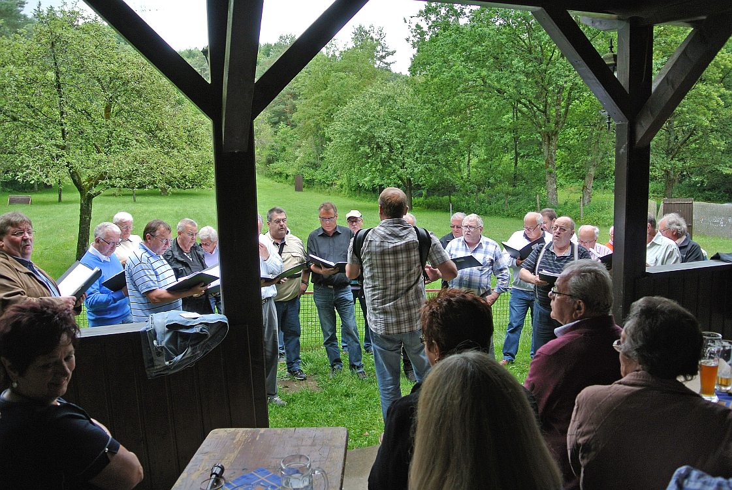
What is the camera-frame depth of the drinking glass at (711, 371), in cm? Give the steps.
Edge pixels: (712, 332), (707, 399)
Physical size across the line of sight ≈ 27.3 cm
Size in pixels = √((712 - 707)² + (399 - 332)²) = 67 px
Focal length ≈ 550 px
Distance = focal length · physical size / size in pixels = 550 · 27.3 / 67 = 224.1 cm
